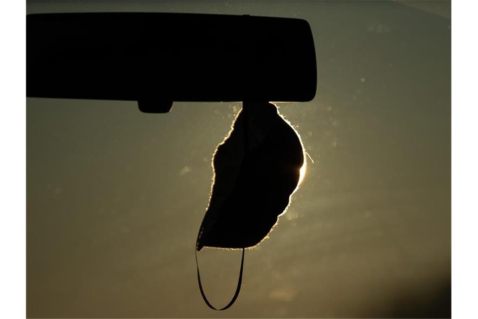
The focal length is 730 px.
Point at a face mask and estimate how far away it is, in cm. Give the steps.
Pixel: (250, 182)
Opposite edges: (209, 306), (276, 106)
Apparent size = √((276 - 209)² + (306 - 106)²) = 211 px
Physical size ≈ 17.0 cm
Depth = focal length × physical size / apparent size = 730 × 17.0 / 211 = 58.8 cm
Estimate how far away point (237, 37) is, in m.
0.519
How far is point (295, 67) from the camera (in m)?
0.525
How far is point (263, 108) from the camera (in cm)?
59.6
